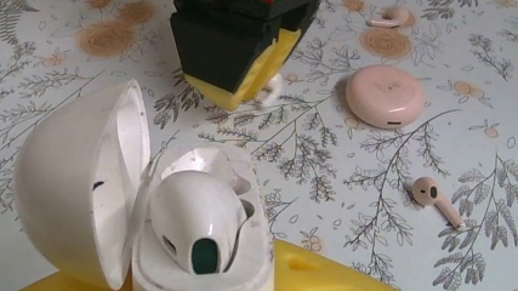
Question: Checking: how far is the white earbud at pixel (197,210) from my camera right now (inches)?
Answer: about 2.6 in

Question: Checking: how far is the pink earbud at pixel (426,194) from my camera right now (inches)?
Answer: about 10.3 in

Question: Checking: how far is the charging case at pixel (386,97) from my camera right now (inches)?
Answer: about 11.9 in

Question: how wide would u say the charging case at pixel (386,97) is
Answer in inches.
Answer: about 1.9 in

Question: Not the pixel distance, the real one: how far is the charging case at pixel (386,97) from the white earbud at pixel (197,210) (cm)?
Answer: about 26.6 cm

